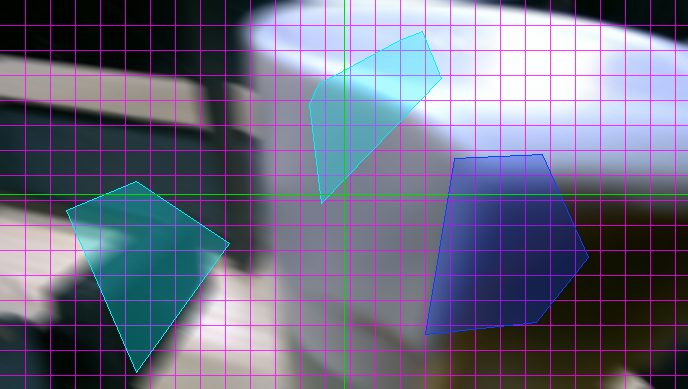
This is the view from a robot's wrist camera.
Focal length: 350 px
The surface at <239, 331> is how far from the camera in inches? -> It's roughly 6.1 inches from the lens.
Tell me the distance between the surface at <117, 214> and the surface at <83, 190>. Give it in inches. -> Best guess: 1.6 inches.
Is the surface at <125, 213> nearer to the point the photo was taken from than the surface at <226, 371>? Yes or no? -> no
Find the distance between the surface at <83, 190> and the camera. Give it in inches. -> Roughly 9.1 inches from the viewpoint.
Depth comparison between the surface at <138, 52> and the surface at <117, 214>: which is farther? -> The surface at <138, 52>, by depth.
